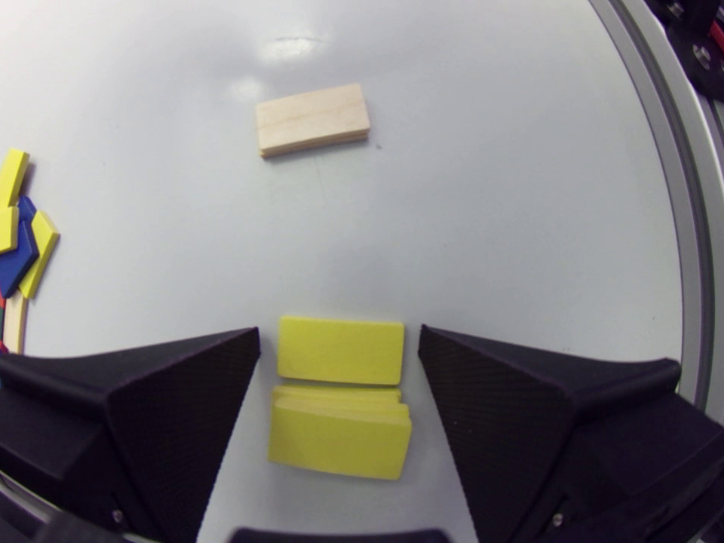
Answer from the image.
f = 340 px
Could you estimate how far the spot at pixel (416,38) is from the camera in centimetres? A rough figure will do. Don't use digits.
twelve centimetres

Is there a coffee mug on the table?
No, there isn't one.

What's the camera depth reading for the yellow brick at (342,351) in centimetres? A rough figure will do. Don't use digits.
twelve centimetres

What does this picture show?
It shows a black robot gripper positioned around yellow blocks on a pale surface, with other blocks nearby.

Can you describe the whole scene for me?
A black two-fingered gripper reaches over a pale, smooth surface, with yellow rectangular blocks between its fingers. Farther up sits a small stack of plain wooden blocks, and a pile of mostly yellow and blue pieces is at the left edge.

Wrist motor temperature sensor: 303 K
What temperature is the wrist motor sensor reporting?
The wrist motor sensor reports 303 K.

